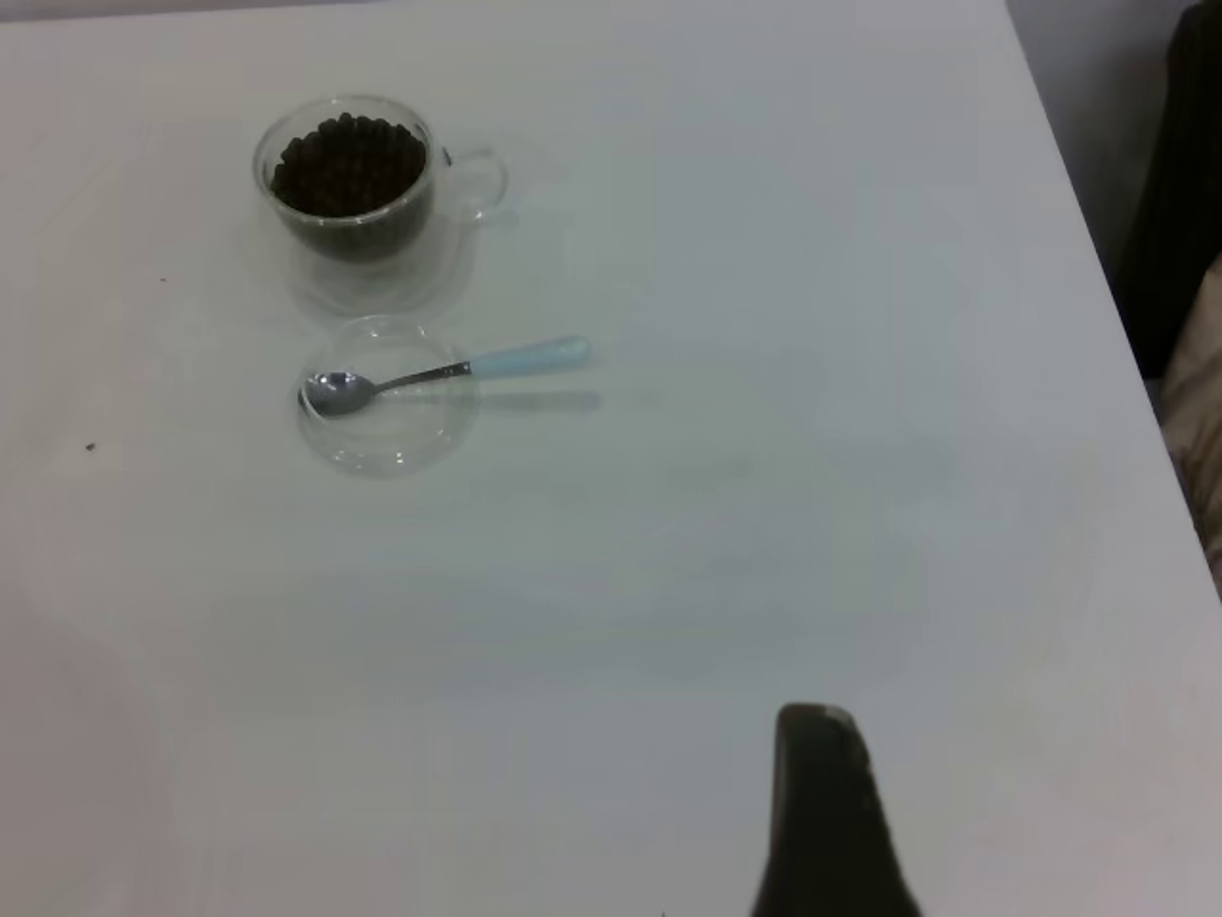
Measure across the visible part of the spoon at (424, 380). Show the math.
Physical size ≈ 14.3 cm
Edges: (298, 398), (587, 357)
Apparent size = √((587 - 298)² + (398 - 357)²) = 292 px
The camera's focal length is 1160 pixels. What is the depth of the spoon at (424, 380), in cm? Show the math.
Depth = focal length · physical size / apparent size = 1160 · 14.3 / 292 = 56.8 cm
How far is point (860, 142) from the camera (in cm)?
65.7
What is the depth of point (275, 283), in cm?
61.4
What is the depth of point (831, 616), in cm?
50.4
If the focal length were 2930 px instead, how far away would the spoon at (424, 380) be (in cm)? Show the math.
Depth = focal length · physical size / apparent size = 2930 · 14.3 / 292 = 143.5 cm
